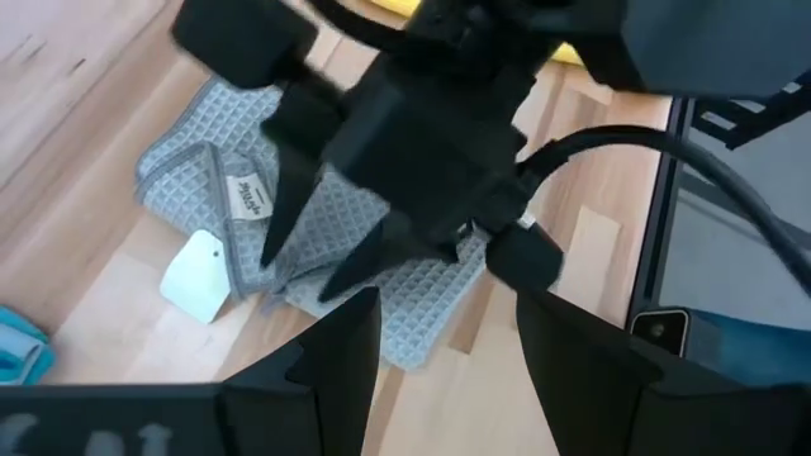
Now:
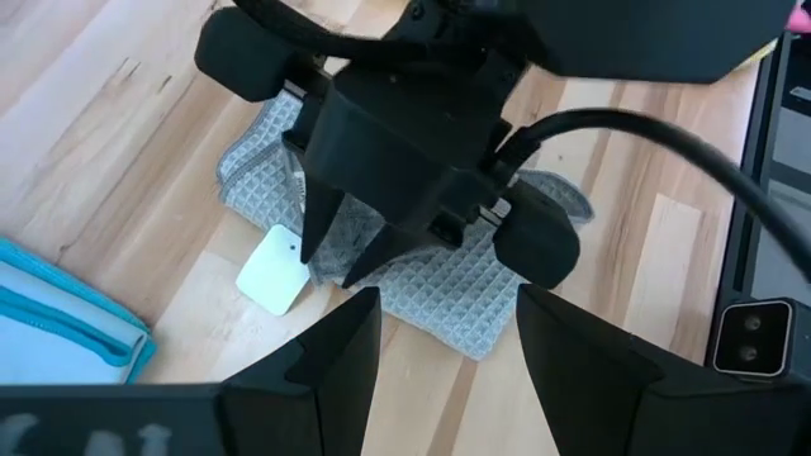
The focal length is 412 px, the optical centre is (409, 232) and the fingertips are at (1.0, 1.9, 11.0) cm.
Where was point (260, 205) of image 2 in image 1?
[179, 209]
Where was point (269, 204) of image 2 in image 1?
[188, 208]
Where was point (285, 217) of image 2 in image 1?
[206, 222]
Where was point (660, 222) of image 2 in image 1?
[584, 231]
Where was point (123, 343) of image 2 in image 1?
[12, 355]
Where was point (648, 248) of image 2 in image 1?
[572, 255]
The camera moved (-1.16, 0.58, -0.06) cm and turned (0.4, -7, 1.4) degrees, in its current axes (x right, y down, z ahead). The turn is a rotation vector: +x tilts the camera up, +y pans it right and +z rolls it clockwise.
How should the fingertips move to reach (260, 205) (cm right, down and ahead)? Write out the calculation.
In image 1: (179, 209)
Lens distortion: small, but there's too little parallax to triangulate reliably
Depth by eye ≈ 25.1 cm
Right of the camera = (x − centre x) × depth / focal length = (260 − 409) × 25.1 / 412 = -9.1 cm
Down from the camera = (y − centre y) × depth / focal length = (205 − 232) × 25.1 / 412 = -1.6 cm
Offset = (right, down, depth) − fingertips = (-9.1, -1.6, 25.1) − (1.0, 1.9, 11.0) = (-10.1, -3.5, 14.1) cm
Is that point where the fingertips would close? no
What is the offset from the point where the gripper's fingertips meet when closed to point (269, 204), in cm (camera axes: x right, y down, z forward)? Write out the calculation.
In image 1: (188, 208)
Lens distortion: small
Corrected for the turn = (188, 208) rotated by (-0.4, 7, -1.4) degrees = (249, 217)
Parallax in x = 249 − 269 = -20 px
Pixels from centre = 249 − 409 = -160 px
Depth = (focal length × move right − pixels from centre × move ahead) / parallax = (412 × (-1.16) − (-160) × (-0.06)) / (-20) = (-477.92 − 9.6) / (-20) = -487.52 / (-20) = 24.4 cm
Right of the camera = (x − centre x) × depth / focal length = (269 − 409) × 24.4 / 412 = -8.3 cm
Down from the camera = (y − centre y) × depth / focal length = (204 − 232) × 24.4 / 412 = -1.7 cm
Offset = (right, down, depth) − fingertips = (-8.3, -1.7, 24.4) − (1.0, 1.9, 11.0) = (-9.3, -3.6, 13.4) cm
Is that point where the fingertips would close? no
